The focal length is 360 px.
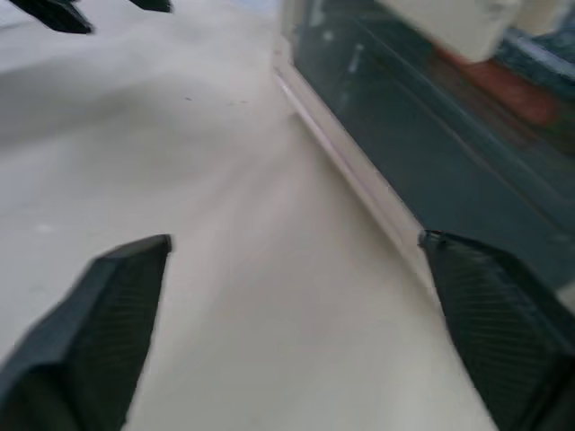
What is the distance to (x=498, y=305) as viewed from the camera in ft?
0.22

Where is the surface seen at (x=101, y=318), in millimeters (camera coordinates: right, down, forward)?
(-32, 18, 62)

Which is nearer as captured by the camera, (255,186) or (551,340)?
(551,340)

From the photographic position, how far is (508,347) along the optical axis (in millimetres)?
65

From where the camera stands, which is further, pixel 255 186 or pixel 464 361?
pixel 255 186

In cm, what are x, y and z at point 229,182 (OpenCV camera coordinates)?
(-4.0, -2.4, 26.4)

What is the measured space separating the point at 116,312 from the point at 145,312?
1.5 centimetres

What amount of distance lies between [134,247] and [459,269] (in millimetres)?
76

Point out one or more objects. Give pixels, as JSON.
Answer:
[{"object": "sausage tray", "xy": [503, 91]}]

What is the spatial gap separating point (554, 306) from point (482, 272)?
0.045 ft

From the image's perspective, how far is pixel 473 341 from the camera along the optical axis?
2.96 inches

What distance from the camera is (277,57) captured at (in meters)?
0.29

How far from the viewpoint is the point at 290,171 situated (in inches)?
10.91

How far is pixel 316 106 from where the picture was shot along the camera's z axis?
0.27 metres

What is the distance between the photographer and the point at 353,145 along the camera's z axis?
0.24 meters

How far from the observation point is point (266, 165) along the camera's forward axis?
0.28 metres

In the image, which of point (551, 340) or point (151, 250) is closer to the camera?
point (551, 340)
